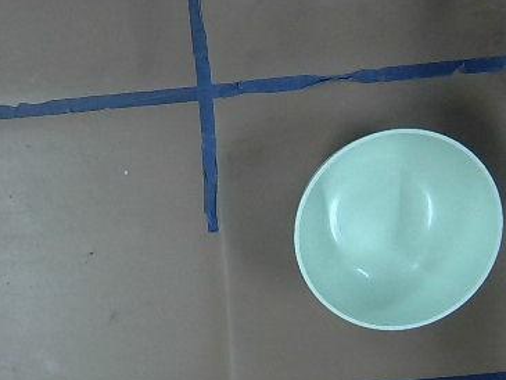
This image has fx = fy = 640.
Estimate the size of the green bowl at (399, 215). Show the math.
True size ~ 13.1 cm
Edge pixels: (295, 229), (501, 229)
Size in the image = 501 - 295 = 206 px
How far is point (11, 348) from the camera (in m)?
0.492
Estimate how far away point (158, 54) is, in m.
0.443
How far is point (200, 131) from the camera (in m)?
0.454
